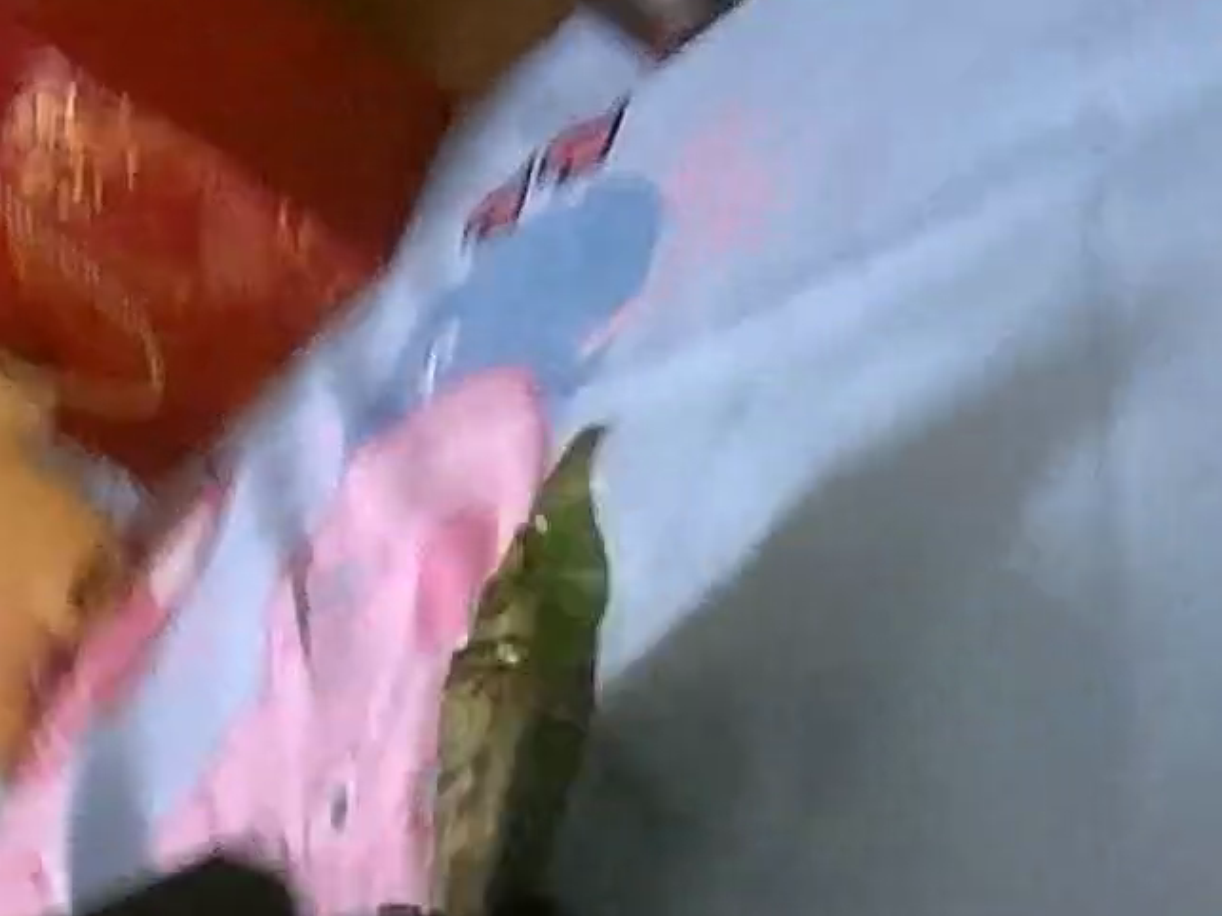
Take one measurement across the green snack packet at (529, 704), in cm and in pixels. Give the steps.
True size ≈ 1.5 cm
Endpoints: (445, 687), (592, 717)
Size in pixels = √((592 − 445)² + (717 − 687)²) = 150 px
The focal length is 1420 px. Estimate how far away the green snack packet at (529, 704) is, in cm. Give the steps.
Depth = focal length × true size ÷ size in pixels = 1420 × 1.5 ÷ 150 = 14.2 cm
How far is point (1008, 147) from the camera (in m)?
0.173
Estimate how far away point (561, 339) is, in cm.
27.7
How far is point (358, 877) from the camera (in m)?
0.236
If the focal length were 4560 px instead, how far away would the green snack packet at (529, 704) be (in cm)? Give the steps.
Depth = focal length × true size ÷ size in pixels = 4560 × 1.5 ÷ 150 = 45.6 cm
